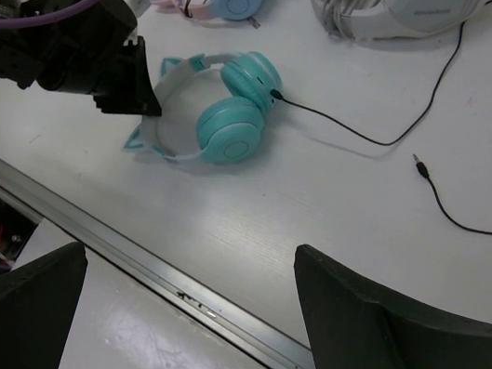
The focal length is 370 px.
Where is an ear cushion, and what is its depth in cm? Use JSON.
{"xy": [230, 126], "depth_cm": 43.3}
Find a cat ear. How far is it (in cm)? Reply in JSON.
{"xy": [168, 62], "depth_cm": 56.8}
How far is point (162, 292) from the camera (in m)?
0.475
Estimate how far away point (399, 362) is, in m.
0.069
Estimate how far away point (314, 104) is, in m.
0.485
